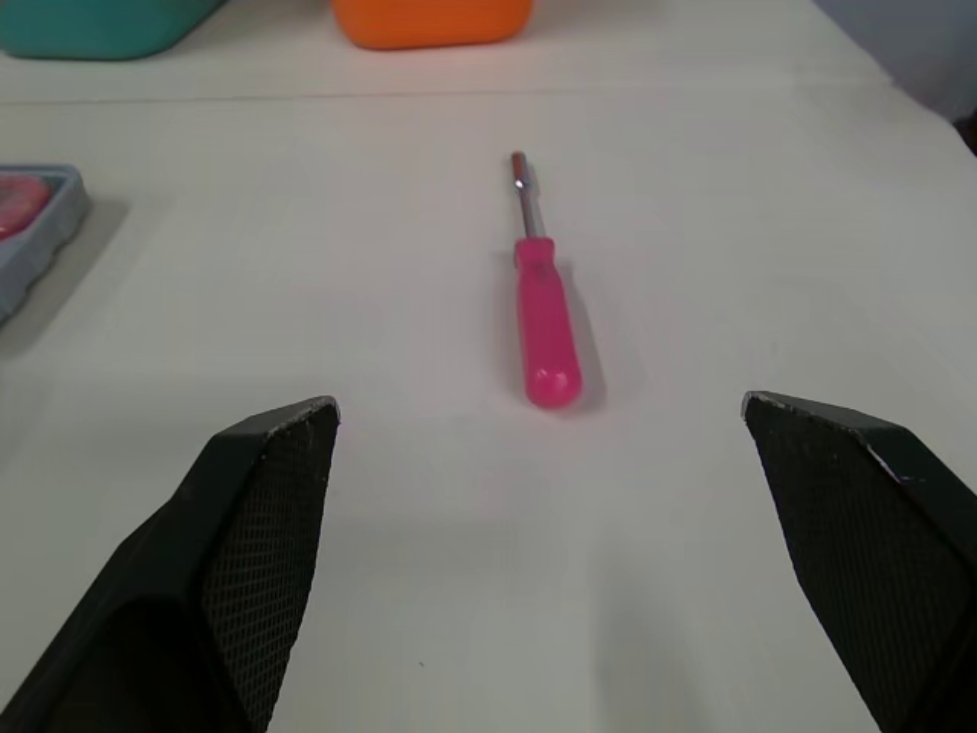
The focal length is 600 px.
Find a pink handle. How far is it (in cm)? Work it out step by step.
Position in the image: (554, 382)
Edge pixels: (520, 325), (569, 320)
Span in the image = √((569 − 520)² + (325 − 320)²) = 49 px
Real span ≈ 1.8 cm
Depth = focal length × real span / span in the image = 600 × 1.8 / 49 = 22.0 cm
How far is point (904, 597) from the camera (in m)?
0.06
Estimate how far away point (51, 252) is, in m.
0.27
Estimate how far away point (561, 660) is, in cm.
15.5
